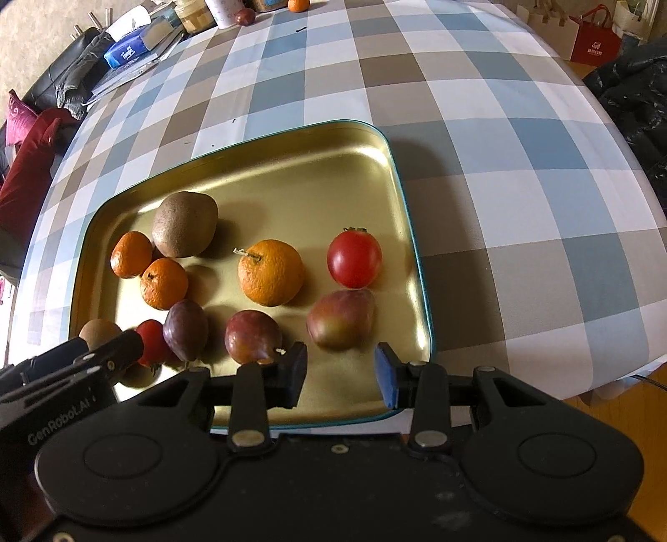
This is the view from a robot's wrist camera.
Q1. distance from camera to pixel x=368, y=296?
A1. About 18.9 cm

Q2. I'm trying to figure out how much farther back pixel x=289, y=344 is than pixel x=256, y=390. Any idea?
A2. About 12.8 cm

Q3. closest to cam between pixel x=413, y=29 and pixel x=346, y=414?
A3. Pixel x=346, y=414

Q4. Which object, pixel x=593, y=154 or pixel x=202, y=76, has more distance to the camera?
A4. Pixel x=202, y=76

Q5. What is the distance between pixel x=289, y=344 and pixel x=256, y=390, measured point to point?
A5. About 12.9 cm

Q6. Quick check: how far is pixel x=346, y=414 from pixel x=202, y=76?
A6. About 48.0 cm

